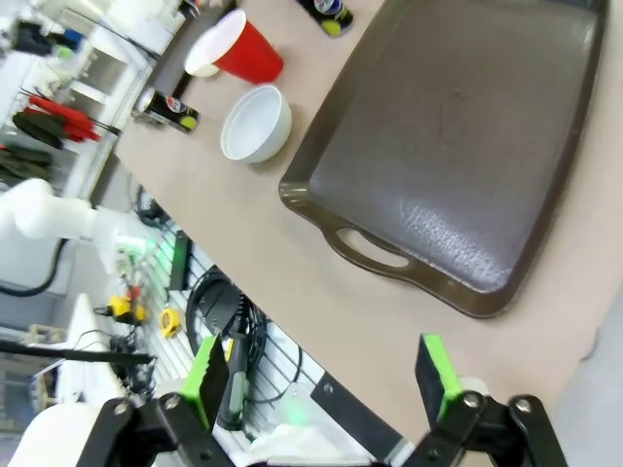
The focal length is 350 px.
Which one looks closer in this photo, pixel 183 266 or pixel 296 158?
pixel 296 158

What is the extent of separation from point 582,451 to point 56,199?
1118 millimetres

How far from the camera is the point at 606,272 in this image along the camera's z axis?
0.692ft

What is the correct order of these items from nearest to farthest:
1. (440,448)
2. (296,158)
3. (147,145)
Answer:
(440,448) < (296,158) < (147,145)

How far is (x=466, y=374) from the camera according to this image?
0.864 feet

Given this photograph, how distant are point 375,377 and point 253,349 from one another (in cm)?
33.7

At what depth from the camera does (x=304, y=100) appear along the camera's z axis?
0.469 meters

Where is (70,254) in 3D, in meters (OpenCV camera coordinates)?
(-3.236, 0.173, 3.878)

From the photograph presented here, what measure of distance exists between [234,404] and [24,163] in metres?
4.390

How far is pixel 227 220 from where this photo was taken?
1.654ft

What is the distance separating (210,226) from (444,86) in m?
0.383

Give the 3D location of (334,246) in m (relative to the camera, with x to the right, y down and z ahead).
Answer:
(0.017, 0.005, 0.333)

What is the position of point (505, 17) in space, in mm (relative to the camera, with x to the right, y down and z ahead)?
(215, -254, 304)

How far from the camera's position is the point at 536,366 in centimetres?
23.0

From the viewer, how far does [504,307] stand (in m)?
0.235

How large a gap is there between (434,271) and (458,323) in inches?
1.99

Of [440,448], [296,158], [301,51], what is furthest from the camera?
[301,51]

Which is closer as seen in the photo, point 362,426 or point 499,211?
point 499,211

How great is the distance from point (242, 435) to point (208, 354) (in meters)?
0.551

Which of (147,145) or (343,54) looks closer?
(343,54)

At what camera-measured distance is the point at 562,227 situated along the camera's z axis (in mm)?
242

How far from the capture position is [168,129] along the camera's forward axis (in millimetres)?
733

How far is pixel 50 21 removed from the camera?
2516 millimetres
